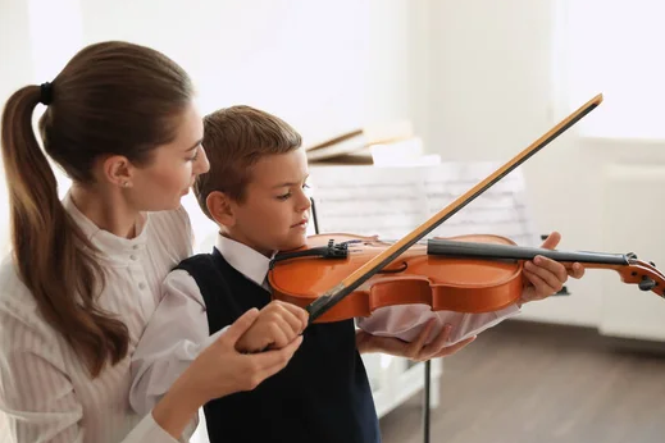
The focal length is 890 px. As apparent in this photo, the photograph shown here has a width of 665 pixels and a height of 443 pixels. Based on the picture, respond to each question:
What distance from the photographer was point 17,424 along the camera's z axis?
1123mm

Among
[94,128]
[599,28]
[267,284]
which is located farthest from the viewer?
[599,28]

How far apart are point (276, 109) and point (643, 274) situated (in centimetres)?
138

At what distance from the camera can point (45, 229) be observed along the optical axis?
1.13 metres

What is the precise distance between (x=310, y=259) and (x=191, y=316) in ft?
0.94

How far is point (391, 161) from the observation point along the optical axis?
2273 millimetres

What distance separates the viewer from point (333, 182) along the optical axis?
6.08 feet

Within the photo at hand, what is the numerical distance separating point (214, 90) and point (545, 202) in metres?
1.87

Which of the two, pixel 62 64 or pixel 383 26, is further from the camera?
pixel 383 26

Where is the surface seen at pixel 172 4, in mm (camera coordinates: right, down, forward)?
(-386, -524, 2141)

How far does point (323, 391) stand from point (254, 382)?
295 millimetres

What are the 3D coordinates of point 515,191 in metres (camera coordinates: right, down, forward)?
(0.42, -0.07, 2.02)

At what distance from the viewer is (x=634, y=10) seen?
339 cm

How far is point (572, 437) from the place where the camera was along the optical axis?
9.35 ft

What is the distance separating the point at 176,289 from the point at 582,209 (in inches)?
106

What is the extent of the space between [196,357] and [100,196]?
0.91ft

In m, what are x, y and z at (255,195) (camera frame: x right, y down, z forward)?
(-0.12, -0.04, 1.38)

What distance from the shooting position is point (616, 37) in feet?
11.3

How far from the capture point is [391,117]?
3469 millimetres

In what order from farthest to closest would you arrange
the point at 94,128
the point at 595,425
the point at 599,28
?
the point at 599,28, the point at 595,425, the point at 94,128

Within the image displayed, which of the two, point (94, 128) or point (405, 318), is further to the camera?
point (405, 318)

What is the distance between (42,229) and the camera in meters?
1.13
